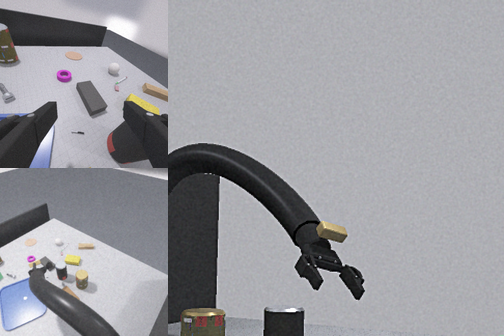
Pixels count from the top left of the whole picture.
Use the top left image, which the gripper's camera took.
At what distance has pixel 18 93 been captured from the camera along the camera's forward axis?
0.879 feet

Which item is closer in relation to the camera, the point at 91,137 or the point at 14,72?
the point at 91,137

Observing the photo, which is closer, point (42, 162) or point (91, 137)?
point (42, 162)

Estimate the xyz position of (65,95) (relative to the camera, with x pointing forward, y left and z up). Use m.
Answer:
(0.292, 0.060, -0.037)

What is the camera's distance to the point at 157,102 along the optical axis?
0.343 meters

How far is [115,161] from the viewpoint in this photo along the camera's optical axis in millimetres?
185

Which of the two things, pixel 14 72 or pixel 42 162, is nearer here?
pixel 42 162

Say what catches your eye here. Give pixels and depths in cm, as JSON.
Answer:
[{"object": "ball", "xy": [114, 68], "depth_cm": 40.1}, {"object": "plug", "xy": [116, 88], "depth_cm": 35.2}, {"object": "bolt", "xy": [77, 132], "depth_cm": 21.2}, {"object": "block", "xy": [91, 97], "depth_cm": 26.7}]

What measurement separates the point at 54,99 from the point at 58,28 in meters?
0.504

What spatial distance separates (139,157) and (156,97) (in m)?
0.341

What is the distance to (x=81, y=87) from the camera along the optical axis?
0.957 ft

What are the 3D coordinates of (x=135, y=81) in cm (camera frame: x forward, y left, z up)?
(43.0, -27.0, 1.3)

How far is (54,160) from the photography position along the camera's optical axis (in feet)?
0.574

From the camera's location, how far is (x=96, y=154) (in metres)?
0.190

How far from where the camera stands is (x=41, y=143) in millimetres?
188

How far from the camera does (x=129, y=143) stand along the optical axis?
134 mm

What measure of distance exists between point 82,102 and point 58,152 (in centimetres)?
13.4

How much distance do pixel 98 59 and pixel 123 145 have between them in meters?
0.469
